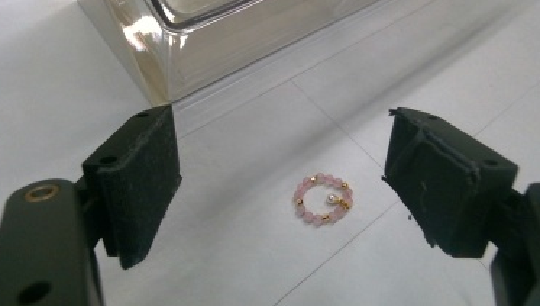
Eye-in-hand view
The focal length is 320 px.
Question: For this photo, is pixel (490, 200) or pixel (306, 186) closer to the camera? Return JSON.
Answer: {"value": "pixel (490, 200)"}

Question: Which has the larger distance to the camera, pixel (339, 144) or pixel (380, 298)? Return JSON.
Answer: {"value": "pixel (339, 144)"}

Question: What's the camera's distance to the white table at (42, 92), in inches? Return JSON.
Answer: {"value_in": 7.0}

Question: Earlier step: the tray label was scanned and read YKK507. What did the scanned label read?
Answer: YKK507

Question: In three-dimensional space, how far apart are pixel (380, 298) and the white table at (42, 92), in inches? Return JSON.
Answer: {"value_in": 8.1}

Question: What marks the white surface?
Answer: Thin straight lines cross it, like seams or creases.

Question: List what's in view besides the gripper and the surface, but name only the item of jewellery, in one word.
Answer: Bracelet

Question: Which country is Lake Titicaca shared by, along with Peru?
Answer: Bolivia

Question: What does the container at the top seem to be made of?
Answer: It seems to be made of clear plastic.

